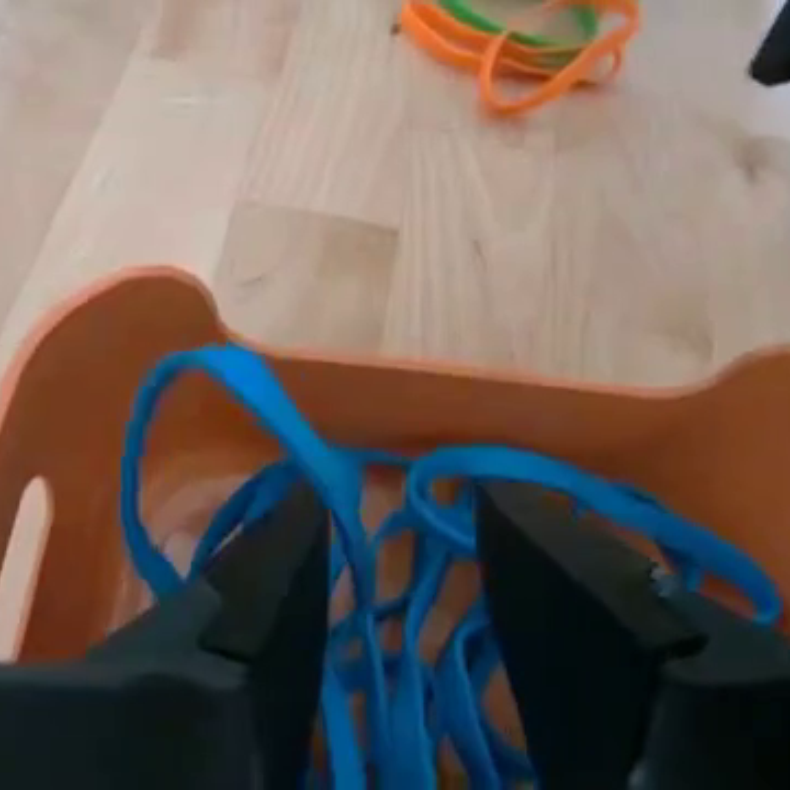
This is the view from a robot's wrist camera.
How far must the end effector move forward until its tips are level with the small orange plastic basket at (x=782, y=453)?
It's 3.1 centimeters.
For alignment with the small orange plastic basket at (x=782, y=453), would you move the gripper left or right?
Right.
